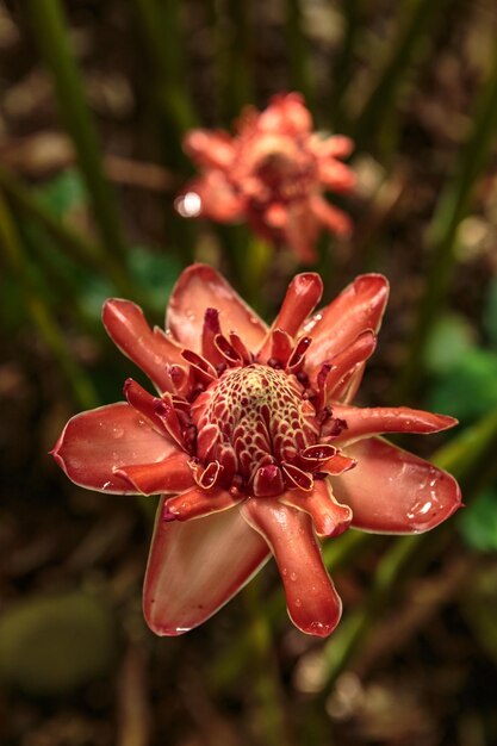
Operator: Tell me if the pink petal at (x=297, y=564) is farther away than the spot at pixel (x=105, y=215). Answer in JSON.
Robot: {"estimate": false}
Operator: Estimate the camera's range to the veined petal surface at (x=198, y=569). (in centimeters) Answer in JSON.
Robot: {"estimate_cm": 48.5}
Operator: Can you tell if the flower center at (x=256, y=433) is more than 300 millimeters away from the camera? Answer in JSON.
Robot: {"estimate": true}
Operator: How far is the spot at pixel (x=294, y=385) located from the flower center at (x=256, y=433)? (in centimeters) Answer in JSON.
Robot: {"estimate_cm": 2.8}
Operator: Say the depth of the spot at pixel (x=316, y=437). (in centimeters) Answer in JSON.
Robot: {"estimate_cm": 50.6}
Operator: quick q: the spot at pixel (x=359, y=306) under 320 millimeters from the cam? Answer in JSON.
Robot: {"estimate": false}
